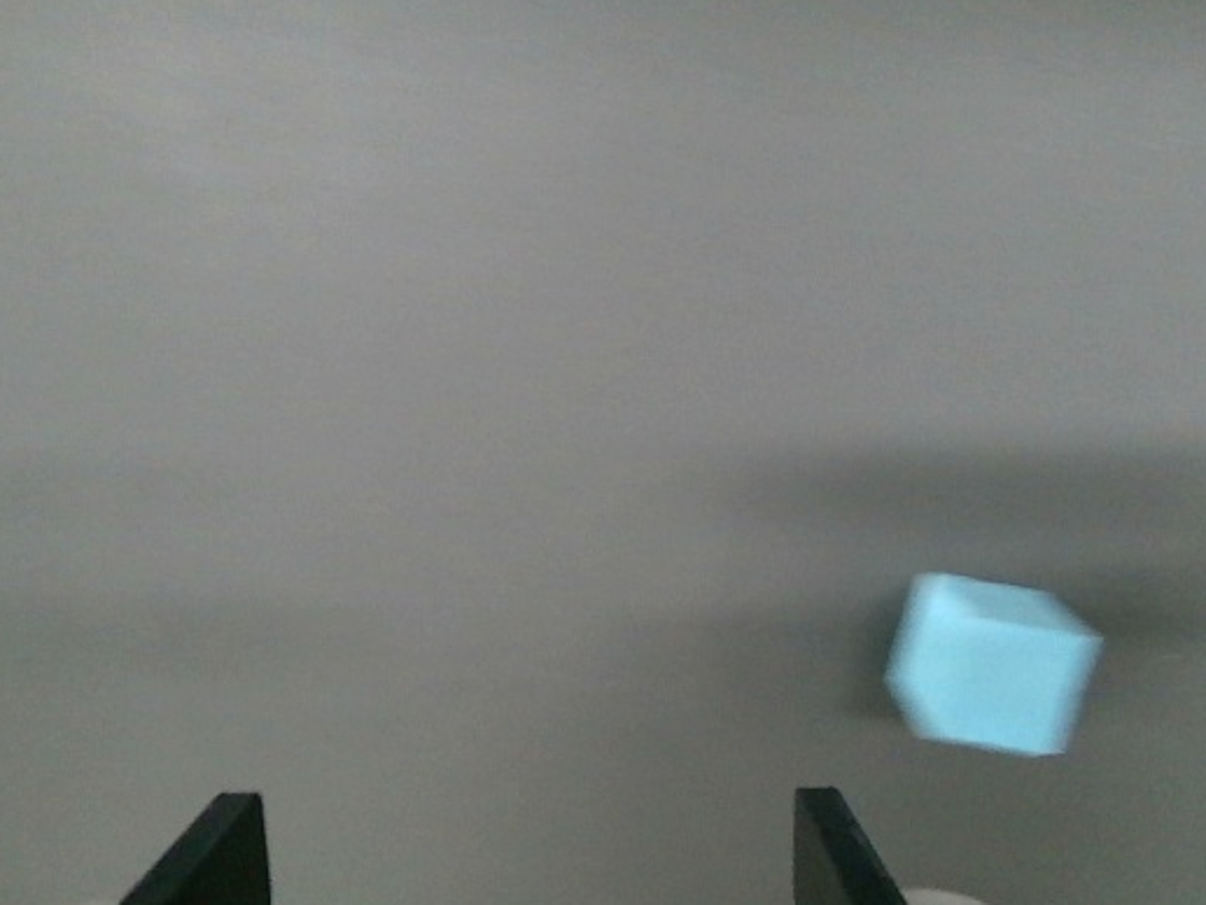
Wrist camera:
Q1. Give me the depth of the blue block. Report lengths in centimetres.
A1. 40.4 cm

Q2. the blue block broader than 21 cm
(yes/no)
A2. no

